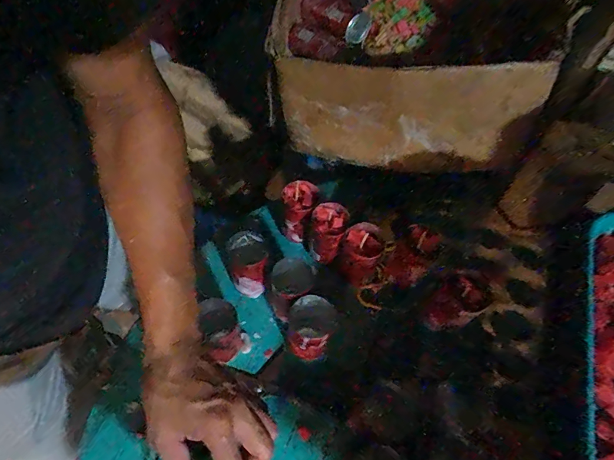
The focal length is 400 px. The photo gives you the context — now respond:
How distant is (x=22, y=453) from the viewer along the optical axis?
0.498 metres

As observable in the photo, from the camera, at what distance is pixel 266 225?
0.655 meters

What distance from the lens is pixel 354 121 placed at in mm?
616

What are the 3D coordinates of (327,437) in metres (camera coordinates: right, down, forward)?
(0.022, 0.242, 0.468)

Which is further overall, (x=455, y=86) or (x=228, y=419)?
(x=455, y=86)

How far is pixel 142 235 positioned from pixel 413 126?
40.6cm

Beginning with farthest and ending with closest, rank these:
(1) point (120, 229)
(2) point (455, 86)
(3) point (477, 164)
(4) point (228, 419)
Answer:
(3) point (477, 164) > (2) point (455, 86) > (1) point (120, 229) > (4) point (228, 419)

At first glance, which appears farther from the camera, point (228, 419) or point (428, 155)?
point (428, 155)

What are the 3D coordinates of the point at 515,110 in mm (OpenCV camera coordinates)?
(248, -143, 504)

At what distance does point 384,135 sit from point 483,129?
134mm

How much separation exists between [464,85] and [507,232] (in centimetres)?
22.0

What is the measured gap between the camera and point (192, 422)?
1.060 ft

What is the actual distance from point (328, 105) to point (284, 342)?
0.353 meters

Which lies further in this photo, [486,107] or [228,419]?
[486,107]

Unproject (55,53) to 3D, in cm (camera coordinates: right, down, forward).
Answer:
(-20.2, -14.2, 30.2)

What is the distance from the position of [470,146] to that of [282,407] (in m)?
0.427

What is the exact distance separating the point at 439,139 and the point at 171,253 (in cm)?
40.9

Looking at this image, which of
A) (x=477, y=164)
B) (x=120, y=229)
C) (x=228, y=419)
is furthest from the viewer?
(x=477, y=164)

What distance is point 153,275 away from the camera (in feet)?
1.184

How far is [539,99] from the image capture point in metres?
0.459

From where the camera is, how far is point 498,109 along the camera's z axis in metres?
0.515

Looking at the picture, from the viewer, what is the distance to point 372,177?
0.676 m

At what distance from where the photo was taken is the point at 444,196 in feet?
2.077
